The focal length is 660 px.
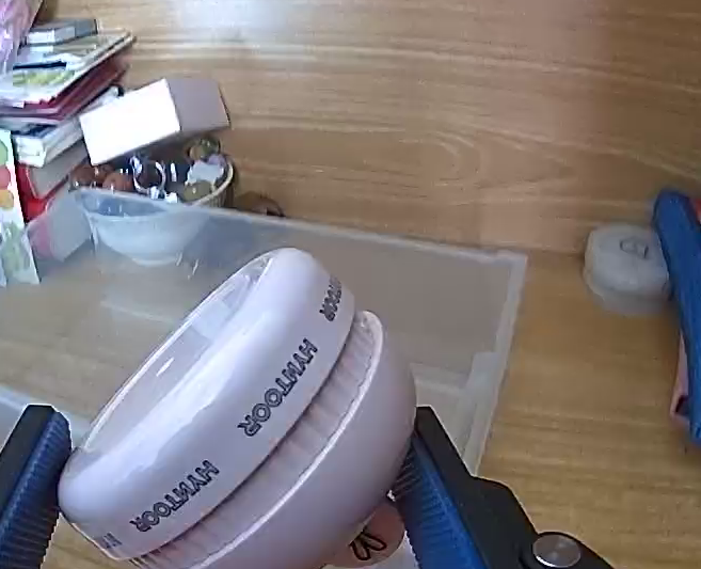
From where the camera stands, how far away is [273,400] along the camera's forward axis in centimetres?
8.7

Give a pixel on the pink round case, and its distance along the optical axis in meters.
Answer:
(245,437), 0.084 meters

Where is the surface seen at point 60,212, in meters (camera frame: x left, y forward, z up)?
(0.167, 0.354, 0.041)

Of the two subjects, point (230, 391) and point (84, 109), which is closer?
point (230, 391)

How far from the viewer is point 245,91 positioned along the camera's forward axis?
0.437m

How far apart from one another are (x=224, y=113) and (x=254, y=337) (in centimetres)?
38.1

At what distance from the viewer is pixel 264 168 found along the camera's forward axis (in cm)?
46.6

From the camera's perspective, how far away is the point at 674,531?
0.867ft

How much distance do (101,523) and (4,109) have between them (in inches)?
13.87

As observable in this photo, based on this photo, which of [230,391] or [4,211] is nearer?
[230,391]

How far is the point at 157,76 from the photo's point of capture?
0.443 m

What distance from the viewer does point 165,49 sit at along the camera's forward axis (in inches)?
16.97

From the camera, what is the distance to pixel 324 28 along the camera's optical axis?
0.402 meters

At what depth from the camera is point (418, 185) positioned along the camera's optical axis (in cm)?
44.7

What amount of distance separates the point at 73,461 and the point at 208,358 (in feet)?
0.103

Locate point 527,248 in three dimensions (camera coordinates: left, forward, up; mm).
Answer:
(-125, 453, 24)

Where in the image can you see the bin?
(491,318)

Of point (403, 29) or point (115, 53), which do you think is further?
point (115, 53)

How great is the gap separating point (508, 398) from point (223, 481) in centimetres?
27.6
